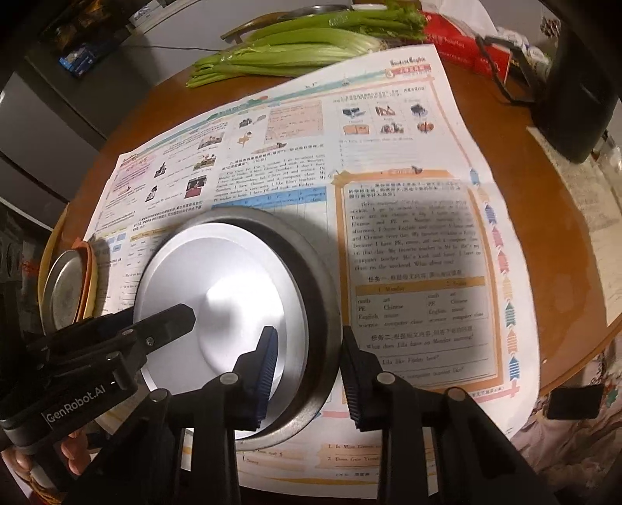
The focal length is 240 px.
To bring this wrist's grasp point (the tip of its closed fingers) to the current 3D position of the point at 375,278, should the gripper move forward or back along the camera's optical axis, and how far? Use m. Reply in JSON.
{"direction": "forward", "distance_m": 0.024}

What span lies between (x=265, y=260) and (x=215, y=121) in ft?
0.895

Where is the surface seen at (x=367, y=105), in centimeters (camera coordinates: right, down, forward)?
(6.4, -18.0, 20.6)

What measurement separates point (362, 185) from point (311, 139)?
77mm

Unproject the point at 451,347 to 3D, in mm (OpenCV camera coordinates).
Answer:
(93, 49, 129)

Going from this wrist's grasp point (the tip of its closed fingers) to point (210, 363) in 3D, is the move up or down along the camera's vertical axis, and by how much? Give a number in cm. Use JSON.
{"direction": "down", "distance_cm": 2.4}

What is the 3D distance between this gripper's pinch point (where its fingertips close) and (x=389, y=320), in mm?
53

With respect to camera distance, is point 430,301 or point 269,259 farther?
point 430,301

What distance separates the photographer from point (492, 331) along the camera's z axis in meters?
0.124

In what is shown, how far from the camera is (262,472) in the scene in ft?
0.419

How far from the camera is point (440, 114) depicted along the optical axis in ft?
0.599

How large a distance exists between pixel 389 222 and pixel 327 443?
0.521 feet

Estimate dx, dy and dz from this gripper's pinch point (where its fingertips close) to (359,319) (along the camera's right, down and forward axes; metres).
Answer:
(0.032, -0.006, 0.019)

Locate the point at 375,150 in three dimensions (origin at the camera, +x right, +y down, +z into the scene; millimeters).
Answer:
(59, -107, 186)

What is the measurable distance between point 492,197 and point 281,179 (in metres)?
0.184

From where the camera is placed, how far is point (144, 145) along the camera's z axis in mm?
303

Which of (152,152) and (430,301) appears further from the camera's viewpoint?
(152,152)

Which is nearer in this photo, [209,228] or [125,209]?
[209,228]

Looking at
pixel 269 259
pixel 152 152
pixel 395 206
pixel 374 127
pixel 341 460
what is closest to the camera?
pixel 269 259

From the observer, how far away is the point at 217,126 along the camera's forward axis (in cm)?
24.9

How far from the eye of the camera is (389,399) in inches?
2.63

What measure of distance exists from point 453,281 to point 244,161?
0.702 feet

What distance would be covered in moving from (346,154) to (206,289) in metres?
0.159

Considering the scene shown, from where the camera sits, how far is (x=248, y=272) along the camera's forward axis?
129 millimetres

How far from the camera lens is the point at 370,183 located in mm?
176

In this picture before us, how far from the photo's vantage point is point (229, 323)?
14.0 cm

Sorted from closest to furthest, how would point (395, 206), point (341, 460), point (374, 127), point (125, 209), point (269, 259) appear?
1. point (269, 259)
2. point (341, 460)
3. point (395, 206)
4. point (374, 127)
5. point (125, 209)
